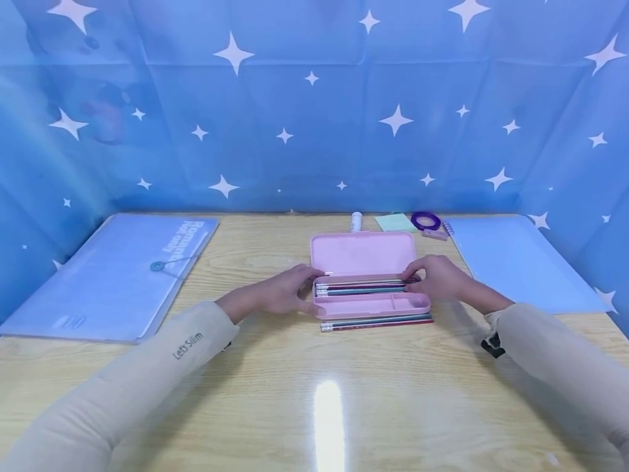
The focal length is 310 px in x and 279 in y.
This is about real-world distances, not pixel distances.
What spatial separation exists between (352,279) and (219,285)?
245 mm

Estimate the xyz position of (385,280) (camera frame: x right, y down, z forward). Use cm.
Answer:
(13.3, 9.3, 56.8)

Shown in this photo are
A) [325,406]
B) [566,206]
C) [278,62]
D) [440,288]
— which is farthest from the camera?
[566,206]

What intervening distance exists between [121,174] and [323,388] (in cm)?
61.6

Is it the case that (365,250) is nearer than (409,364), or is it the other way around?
(409,364)

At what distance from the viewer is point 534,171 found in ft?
2.10

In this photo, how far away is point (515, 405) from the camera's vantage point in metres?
0.40

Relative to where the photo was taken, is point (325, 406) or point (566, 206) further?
point (566, 206)

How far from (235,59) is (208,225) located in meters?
0.37

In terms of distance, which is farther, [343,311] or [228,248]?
[228,248]

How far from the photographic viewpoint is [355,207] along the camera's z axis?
0.72 m

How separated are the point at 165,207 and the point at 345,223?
0.41 m

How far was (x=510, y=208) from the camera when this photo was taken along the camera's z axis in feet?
2.34

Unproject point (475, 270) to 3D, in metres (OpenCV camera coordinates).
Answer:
(0.315, 0.074, 0.580)

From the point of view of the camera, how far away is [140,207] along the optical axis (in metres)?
0.74

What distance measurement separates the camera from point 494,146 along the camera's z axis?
24.21 inches

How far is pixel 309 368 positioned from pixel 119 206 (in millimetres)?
591

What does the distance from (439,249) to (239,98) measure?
50.5cm

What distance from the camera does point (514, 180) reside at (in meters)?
0.67

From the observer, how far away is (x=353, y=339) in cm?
48.7

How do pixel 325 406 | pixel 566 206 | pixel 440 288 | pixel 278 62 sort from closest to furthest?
1. pixel 325 406
2. pixel 440 288
3. pixel 278 62
4. pixel 566 206

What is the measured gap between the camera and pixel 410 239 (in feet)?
1.94

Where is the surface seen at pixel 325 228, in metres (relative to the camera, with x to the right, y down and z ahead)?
(0.026, -0.019, 0.687)
